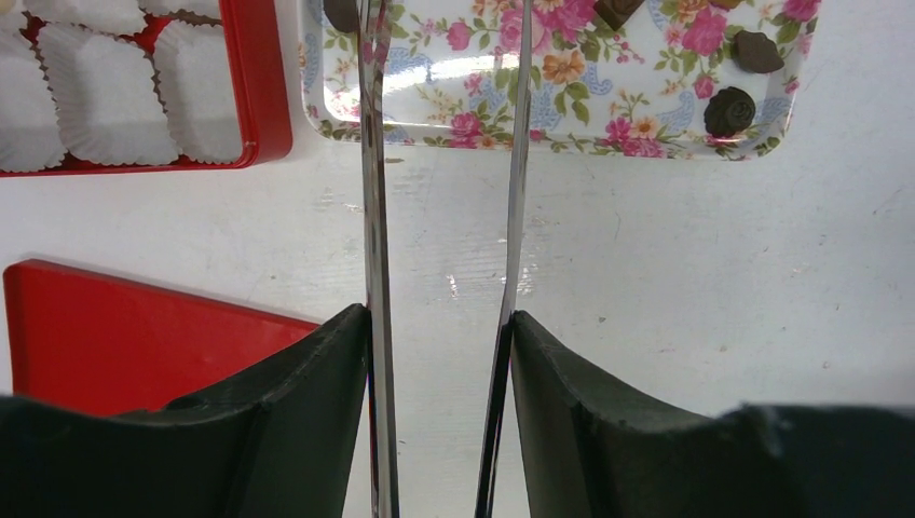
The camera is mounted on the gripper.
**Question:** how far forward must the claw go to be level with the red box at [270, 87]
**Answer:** ~0.171 m

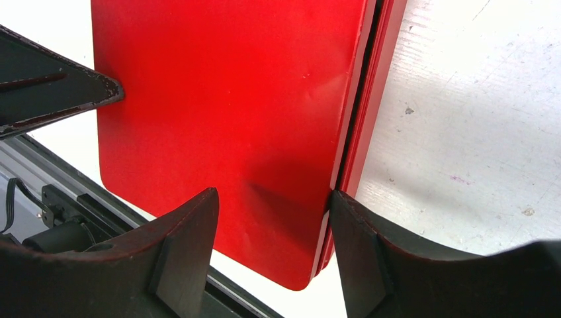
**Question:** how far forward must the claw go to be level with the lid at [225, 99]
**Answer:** ~0.047 m

